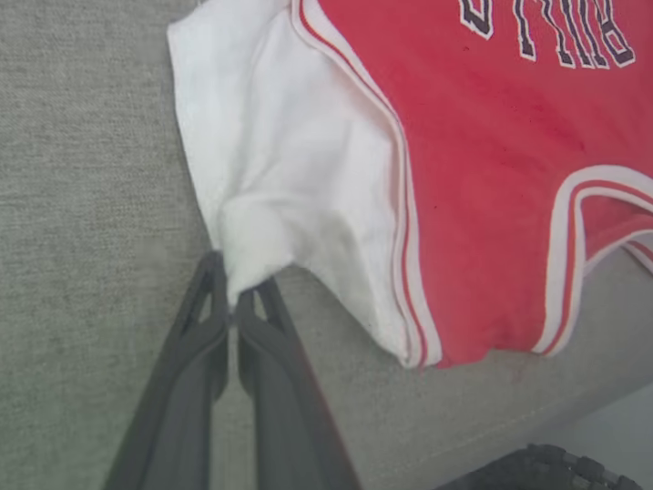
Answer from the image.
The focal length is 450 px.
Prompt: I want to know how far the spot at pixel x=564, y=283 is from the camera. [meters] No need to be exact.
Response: roughly 0.20 m

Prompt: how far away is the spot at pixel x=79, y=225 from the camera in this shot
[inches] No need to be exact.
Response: roughly 5 in

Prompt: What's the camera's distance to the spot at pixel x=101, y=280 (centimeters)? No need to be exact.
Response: roughly 12 cm

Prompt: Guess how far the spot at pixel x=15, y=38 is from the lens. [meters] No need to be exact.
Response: roughly 0.12 m

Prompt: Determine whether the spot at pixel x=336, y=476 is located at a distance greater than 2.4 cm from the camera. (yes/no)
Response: yes

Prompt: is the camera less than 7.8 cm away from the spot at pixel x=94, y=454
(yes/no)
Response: no

